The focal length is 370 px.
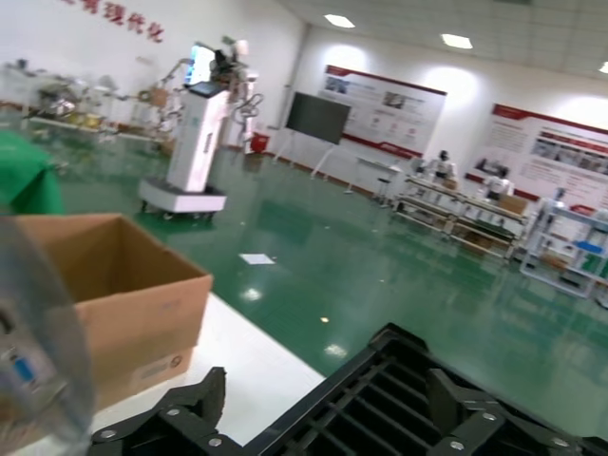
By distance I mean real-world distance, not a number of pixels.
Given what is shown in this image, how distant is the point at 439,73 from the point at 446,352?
572.7 cm

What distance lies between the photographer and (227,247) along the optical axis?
3.077 metres

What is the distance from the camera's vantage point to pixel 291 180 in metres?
7.086

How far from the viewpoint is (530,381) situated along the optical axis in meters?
2.525

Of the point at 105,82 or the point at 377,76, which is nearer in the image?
the point at 105,82

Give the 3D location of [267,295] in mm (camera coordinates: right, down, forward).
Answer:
(-257, 435, 2481)

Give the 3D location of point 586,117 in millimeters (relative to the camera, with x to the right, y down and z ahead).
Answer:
(4297, -1734, 5634)

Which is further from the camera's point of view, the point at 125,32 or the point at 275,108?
the point at 275,108

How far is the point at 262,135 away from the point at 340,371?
7978 millimetres

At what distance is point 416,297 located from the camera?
338.2cm

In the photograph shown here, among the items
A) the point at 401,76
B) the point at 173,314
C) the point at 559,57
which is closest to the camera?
the point at 173,314

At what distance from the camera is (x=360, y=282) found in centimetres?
328.9

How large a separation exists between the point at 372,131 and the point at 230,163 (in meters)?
2.815

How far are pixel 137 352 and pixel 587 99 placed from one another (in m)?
7.202

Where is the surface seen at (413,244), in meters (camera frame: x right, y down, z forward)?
(1.561, 0.205, 5.400)

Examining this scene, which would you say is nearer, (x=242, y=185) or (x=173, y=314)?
(x=173, y=314)

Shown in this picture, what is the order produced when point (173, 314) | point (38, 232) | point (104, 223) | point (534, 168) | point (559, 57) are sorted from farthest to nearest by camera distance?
point (534, 168)
point (559, 57)
point (104, 223)
point (38, 232)
point (173, 314)

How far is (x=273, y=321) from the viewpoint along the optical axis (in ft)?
7.197

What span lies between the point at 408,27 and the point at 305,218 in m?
4.057

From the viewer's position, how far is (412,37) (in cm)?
661.7

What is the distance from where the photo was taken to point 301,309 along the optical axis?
245.6 centimetres

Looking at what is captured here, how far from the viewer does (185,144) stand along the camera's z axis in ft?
10.336

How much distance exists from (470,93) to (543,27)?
1701 millimetres
